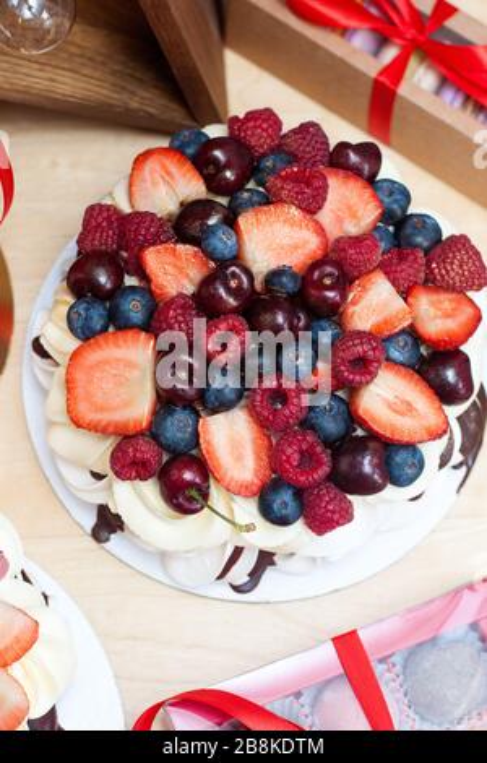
At its longest, the red raspberry at 299,187 measures roughly 2.2 centimeters.
The physical width of the blueberry at 330,419 comes out to 1.6 centimeters.
Edge to edge, the cherry at 224,166 spans 2.1 centimeters.
The sliced strawberry at 112,383 has a width of 3.3 centimeters.
